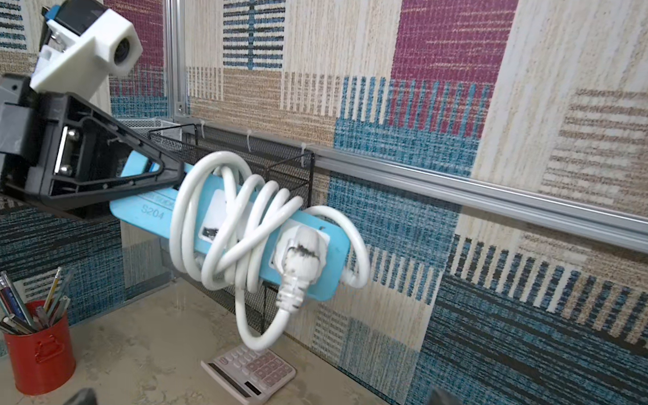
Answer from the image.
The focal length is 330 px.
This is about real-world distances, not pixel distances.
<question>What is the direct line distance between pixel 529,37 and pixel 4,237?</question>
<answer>roughly 86 centimetres</answer>
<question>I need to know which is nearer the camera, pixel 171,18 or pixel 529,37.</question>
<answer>pixel 529,37</answer>
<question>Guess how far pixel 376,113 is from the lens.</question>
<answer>roughly 55 centimetres</answer>
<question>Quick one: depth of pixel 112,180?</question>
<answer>roughly 20 centimetres</answer>
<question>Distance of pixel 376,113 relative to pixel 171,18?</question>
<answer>roughly 51 centimetres</answer>
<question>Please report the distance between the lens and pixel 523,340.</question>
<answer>roughly 51 centimetres</answer>
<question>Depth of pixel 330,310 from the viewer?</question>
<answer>roughly 67 centimetres</answer>
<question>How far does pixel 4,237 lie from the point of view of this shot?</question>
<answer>roughly 53 centimetres</answer>
